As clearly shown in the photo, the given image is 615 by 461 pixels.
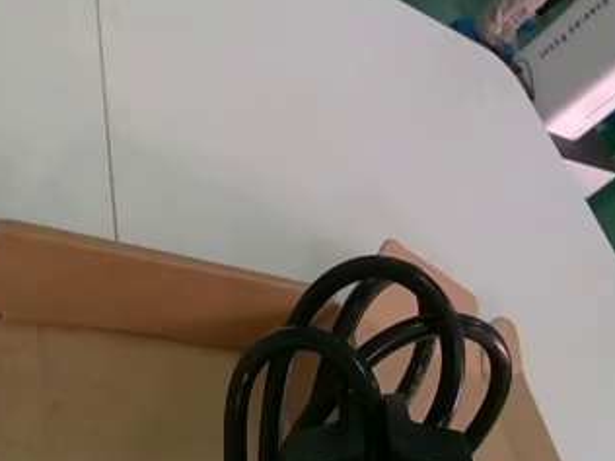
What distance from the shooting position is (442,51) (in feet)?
2.63

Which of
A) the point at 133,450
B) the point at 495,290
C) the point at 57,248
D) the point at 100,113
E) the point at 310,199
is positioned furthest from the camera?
the point at 495,290

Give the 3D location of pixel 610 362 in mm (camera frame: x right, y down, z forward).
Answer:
(248, 108, 626)

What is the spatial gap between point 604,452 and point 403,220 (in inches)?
8.46

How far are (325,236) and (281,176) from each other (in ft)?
0.16

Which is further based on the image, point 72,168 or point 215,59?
point 215,59

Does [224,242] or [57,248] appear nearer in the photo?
[57,248]

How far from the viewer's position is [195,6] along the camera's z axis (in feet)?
1.78

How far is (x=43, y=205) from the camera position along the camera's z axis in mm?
364

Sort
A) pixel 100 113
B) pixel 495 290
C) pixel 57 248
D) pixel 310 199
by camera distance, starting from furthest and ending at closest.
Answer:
pixel 495 290
pixel 310 199
pixel 100 113
pixel 57 248

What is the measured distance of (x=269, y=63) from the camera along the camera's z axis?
561 mm

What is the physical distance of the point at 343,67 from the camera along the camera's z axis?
63.4cm

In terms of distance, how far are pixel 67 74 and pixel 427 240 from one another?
0.28 m

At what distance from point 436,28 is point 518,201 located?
0.24 m

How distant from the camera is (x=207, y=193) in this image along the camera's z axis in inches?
17.33

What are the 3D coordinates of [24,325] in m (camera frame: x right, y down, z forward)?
(-0.115, 0.038, 0.323)

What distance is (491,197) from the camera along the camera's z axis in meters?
0.67

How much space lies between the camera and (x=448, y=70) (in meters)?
0.78

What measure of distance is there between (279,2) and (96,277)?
0.38m

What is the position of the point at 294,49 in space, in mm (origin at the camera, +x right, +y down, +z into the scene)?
(-10, -144, 597)

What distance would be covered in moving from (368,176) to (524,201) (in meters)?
0.22

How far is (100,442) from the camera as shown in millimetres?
317

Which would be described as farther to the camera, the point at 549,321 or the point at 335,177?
the point at 549,321
